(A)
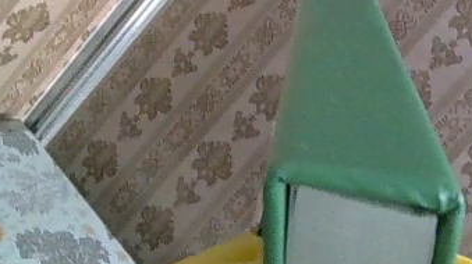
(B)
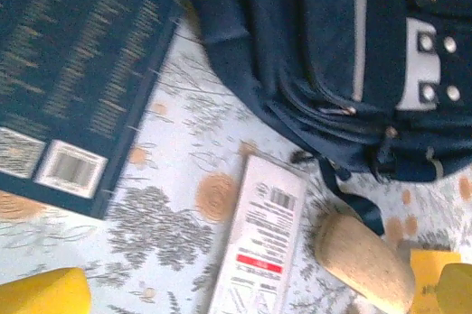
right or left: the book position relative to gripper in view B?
left
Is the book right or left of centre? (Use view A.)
right
